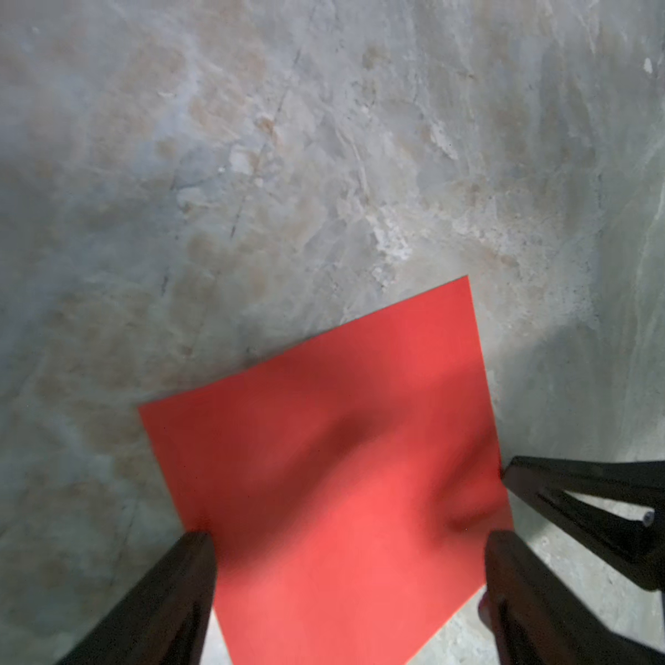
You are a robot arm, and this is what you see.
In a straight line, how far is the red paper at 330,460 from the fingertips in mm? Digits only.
26
